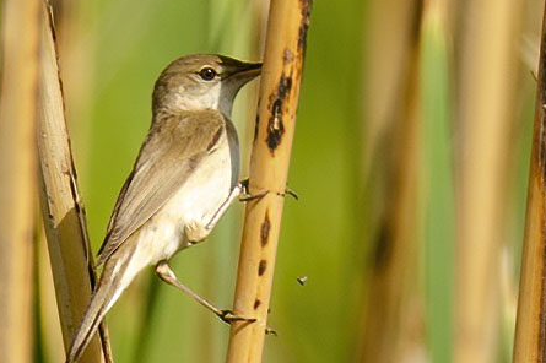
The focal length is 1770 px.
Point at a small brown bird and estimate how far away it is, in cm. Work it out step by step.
Pixel: (173, 182)
Opposite edges: (73, 361), (225, 57)
Apparent size = √((225 - 73)² + (361 - 57)²) = 340 px
True size ≈ 11.5 cm
Depth = focal length × true size / apparent size = 1770 × 11.5 / 340 = 59.9 cm
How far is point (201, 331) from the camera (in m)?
0.632
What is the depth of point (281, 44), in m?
0.449
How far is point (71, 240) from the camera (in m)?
0.478
